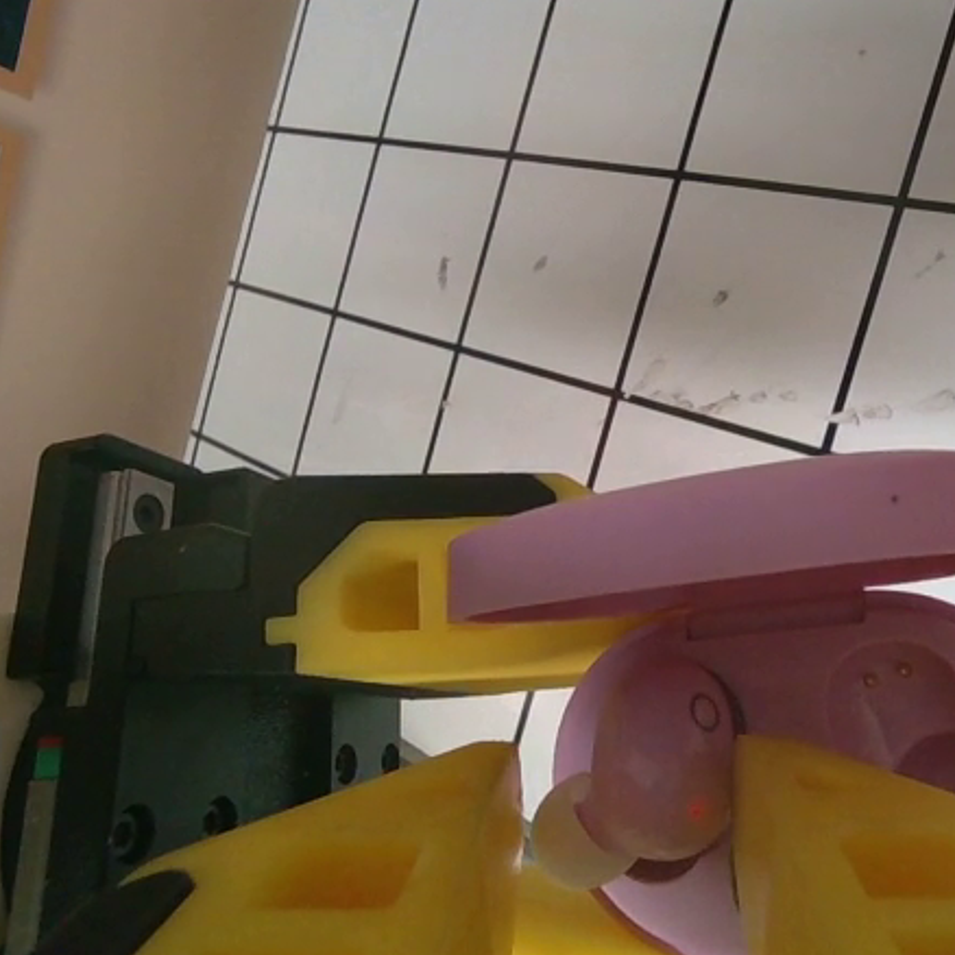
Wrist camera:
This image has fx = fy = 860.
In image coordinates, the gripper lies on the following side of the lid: left.
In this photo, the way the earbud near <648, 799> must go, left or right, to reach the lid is right.
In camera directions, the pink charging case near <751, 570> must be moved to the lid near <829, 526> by 0.6 cm right, 0.4 cm up and 0.0 cm back.
